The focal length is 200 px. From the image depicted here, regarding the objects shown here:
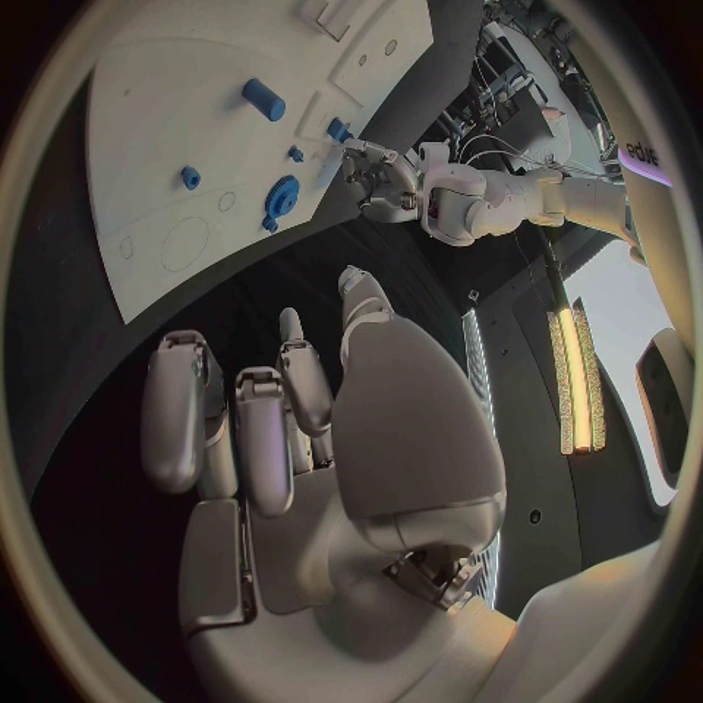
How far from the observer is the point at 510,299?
190.1 cm

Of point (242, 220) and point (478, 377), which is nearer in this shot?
point (242, 220)

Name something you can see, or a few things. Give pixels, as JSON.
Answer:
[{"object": "board", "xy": [191, 163]}]

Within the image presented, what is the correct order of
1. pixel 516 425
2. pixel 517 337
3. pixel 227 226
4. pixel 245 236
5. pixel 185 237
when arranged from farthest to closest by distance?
pixel 517 337 → pixel 516 425 → pixel 245 236 → pixel 227 226 → pixel 185 237

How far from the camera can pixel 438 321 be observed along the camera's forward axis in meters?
1.950

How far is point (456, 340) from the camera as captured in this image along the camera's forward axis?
2.167 metres

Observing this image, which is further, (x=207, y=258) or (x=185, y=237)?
(x=207, y=258)

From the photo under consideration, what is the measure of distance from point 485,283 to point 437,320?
110.9 centimetres

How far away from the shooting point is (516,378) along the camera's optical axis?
1.332 meters

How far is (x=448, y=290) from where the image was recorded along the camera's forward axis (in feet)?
7.954

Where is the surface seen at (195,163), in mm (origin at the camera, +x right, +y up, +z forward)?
(-120, 120, 103)

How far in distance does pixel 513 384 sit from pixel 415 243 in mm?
1730

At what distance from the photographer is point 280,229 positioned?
1.109ft

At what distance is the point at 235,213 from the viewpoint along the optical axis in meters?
0.203

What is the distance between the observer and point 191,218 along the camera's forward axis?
0.149 m

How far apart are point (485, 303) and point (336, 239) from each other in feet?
7.395

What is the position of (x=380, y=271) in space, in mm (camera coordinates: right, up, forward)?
(260, 487, 1453)

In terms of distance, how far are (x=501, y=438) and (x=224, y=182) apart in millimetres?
1783
